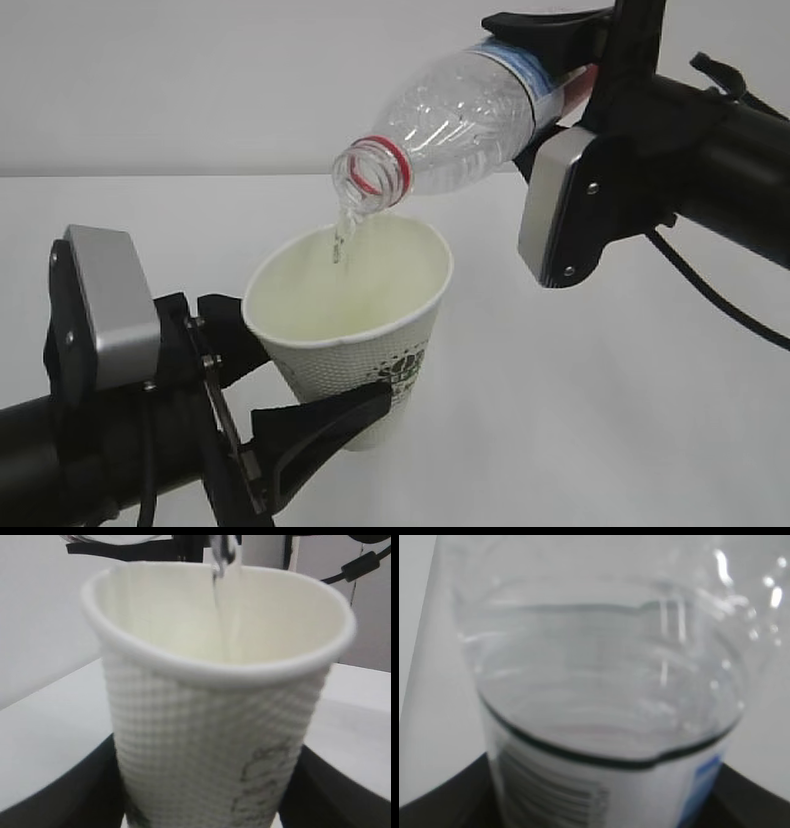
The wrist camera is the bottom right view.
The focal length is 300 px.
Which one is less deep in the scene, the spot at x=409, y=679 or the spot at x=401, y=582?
spot at x=409, y=679
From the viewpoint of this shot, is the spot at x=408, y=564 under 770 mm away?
yes
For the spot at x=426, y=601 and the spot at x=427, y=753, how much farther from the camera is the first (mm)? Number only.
67
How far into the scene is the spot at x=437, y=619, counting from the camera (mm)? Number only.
362
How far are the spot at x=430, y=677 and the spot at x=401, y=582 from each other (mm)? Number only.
148
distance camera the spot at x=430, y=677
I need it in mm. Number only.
335
